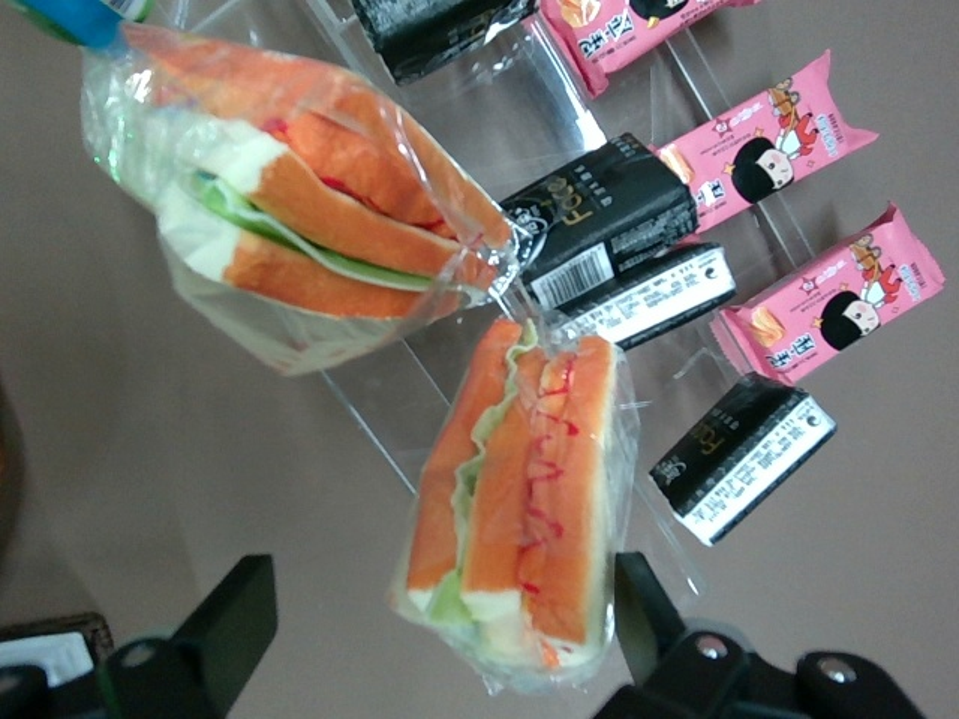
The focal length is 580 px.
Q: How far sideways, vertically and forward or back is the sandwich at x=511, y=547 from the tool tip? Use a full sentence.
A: The three-part move needed to put the fingertips on the sandwich at x=511, y=547 is 16 mm right, 14 mm up and 23 mm back.
